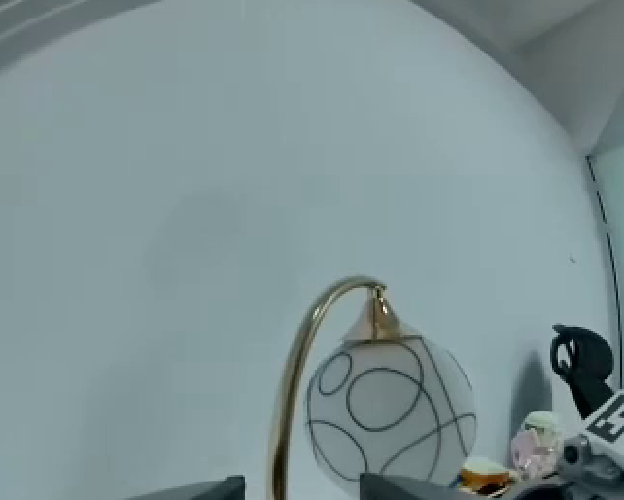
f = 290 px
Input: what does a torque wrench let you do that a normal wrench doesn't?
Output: it lets you tighten a bolt to a set amount of torque so you don't over- or under-tighten it.
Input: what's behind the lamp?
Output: a plain, pale wall
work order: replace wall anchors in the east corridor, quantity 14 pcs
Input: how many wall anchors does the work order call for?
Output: 14 pcs
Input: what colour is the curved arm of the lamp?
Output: gold, like brass
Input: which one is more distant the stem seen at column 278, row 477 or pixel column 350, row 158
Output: Depth comparison of the stem seen at column 278, row 477 and pixel column 350, row 158: the farther is pixel column 350, row 158.
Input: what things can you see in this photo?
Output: a lamp with a round patterned shade, a pale wall, a black object and a few small items in the lower right corner.
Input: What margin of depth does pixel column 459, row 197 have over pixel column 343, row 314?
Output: Depth-wise, pixel column 459, row 197 exceeds pixel column 343, row 314 by 285 mm.
